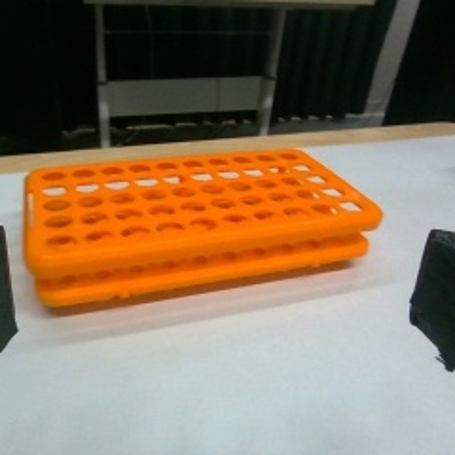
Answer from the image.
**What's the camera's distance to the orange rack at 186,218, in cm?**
~27.3 cm

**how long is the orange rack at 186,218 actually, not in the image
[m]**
~0.241 m

